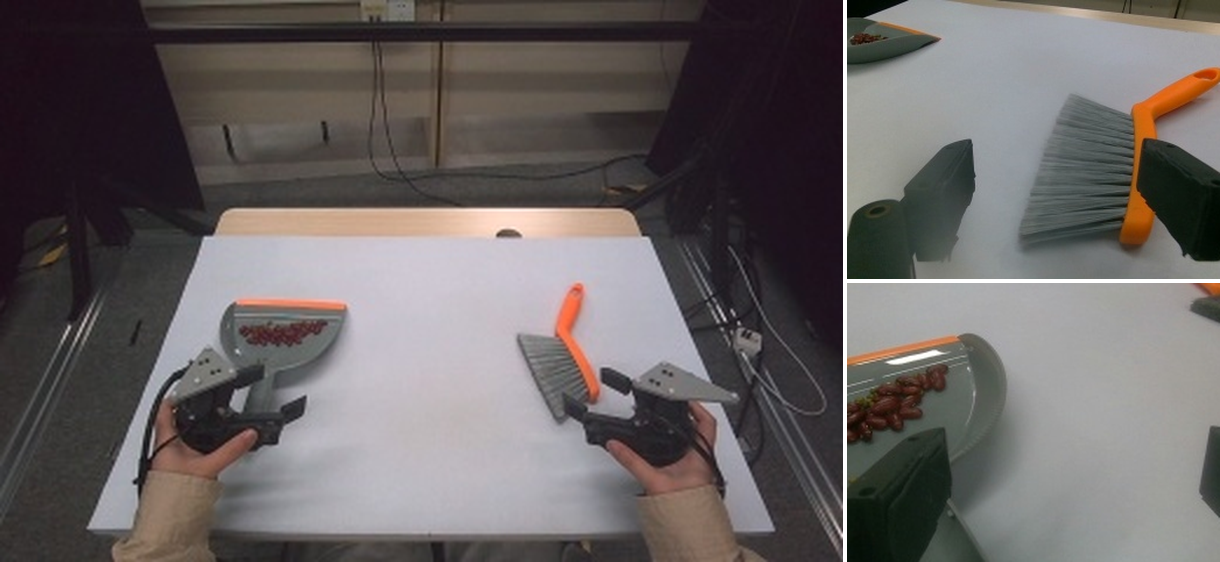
lens-to-dustpan at (856, 424) distance (metres) = 0.195
larger camera distance point (1207, 396) or point (1085, 423) = point (1207, 396)
point (1147, 506) range from camera (metres) = 0.180
closer to camera (point (1079, 424) vs point (901, 302)) = point (1079, 424)
point (1106, 341) depth value (metres) = 0.299
point (1081, 356) z-depth (metres) = 0.277
Euclidean the dustpan at (856, 424)–point (1106, 341) (metres) = 0.217
